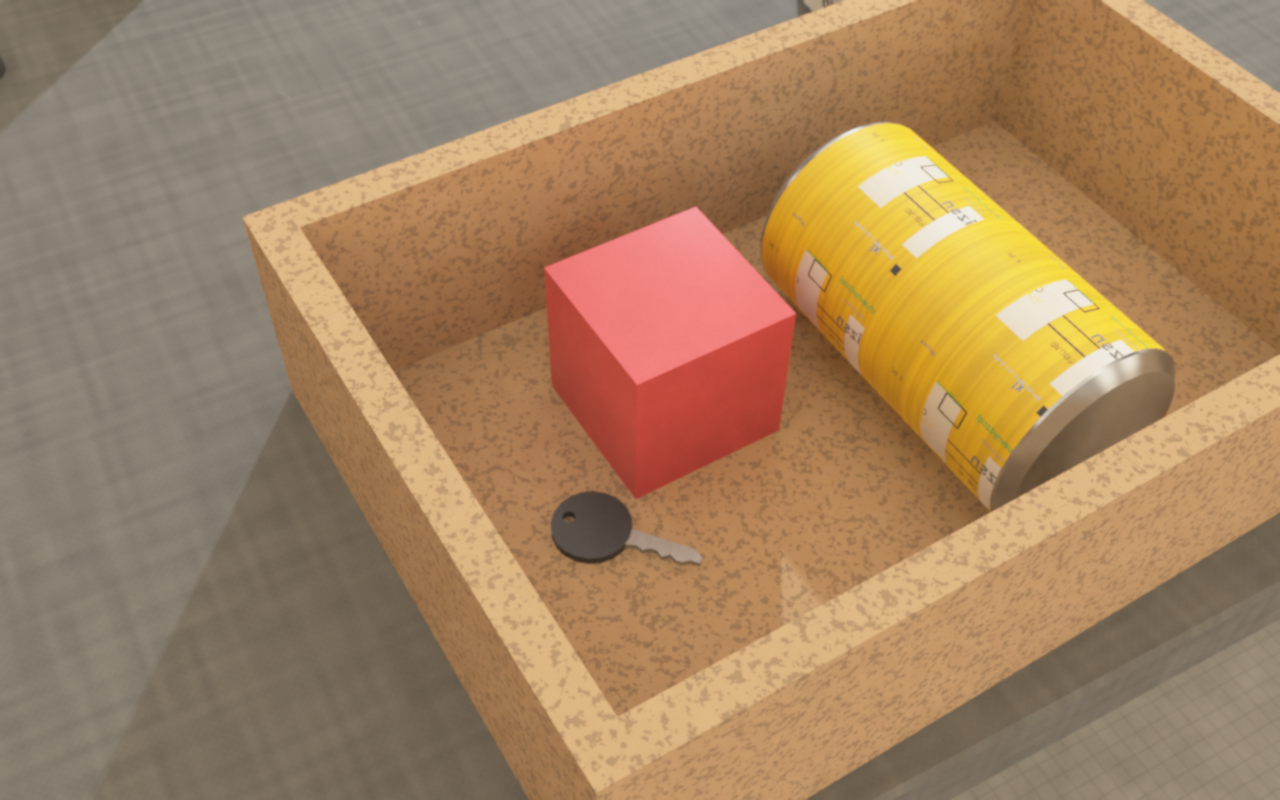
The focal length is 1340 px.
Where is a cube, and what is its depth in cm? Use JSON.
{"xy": [667, 349], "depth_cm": 37.5}
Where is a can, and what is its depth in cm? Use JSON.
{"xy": [959, 314], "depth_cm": 37.6}
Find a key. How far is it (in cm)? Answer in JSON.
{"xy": [607, 532], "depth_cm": 39.6}
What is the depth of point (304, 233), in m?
0.381
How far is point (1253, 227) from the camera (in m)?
0.437
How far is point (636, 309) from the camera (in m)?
0.385
